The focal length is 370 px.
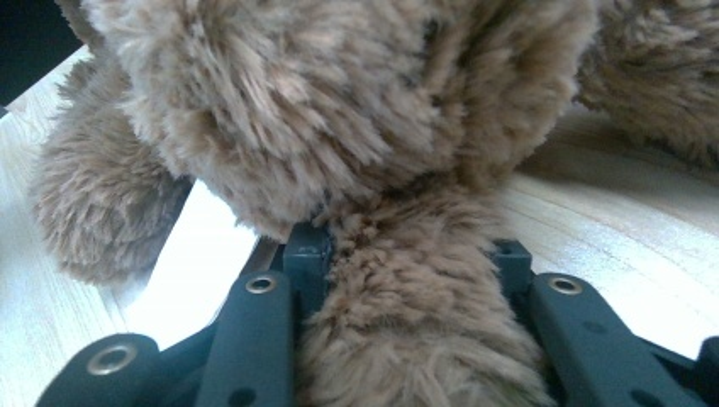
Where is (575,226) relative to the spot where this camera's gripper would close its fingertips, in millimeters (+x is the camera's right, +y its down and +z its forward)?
(60, -1, 3)

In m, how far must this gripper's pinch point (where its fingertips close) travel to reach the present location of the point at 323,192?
0.037

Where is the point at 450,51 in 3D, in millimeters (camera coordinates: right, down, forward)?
(17, -28, 68)

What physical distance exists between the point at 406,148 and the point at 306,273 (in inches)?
1.33

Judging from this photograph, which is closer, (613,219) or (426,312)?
(426,312)

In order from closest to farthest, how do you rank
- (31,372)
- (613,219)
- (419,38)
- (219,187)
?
(419,38)
(219,187)
(613,219)
(31,372)

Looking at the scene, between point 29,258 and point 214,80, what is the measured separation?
23.0cm

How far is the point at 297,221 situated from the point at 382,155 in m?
0.027

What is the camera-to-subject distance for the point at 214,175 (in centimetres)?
8.1

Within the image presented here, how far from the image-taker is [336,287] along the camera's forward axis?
0.250 feet

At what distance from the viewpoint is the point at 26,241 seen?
0.231m

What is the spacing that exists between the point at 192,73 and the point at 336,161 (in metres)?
0.033

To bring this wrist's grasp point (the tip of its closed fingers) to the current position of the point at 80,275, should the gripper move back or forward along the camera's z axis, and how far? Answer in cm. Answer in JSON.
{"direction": "forward", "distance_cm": 5.1}

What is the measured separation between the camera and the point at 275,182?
80mm

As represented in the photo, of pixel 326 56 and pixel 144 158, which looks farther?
pixel 144 158

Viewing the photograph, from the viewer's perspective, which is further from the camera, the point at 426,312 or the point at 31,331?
the point at 31,331

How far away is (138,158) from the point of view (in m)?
0.165

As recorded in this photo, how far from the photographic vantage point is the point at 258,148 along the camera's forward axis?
7.4 centimetres

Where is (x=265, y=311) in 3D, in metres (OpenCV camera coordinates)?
(-0.017, 0.019, 0.066)

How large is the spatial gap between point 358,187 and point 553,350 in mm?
47

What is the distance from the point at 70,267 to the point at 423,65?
17.6 cm

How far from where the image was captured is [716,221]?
0.332 ft

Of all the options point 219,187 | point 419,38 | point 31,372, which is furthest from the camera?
point 31,372

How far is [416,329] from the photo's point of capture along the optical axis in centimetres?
6.8

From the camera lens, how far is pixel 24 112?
1.270 ft

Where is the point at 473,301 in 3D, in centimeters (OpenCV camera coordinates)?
(2.2, 1.8, 7.0)

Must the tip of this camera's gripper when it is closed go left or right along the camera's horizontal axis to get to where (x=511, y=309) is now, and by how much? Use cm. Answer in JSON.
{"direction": "right", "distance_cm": 2.3}
